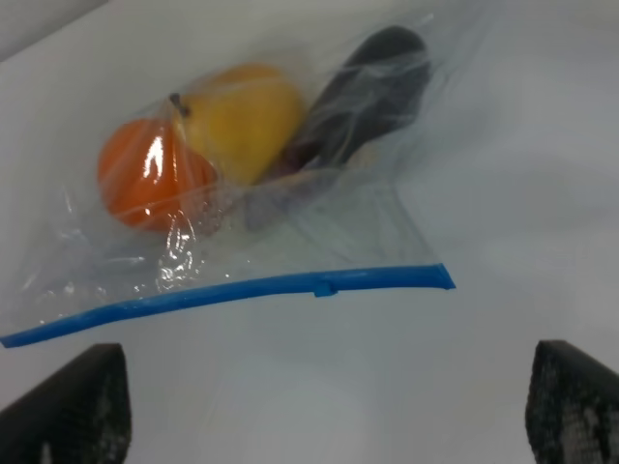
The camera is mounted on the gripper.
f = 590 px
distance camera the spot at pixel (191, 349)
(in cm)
34.9
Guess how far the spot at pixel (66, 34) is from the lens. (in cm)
48.0
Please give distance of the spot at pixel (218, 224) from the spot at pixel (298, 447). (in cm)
13.0
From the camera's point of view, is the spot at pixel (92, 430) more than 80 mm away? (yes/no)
Yes
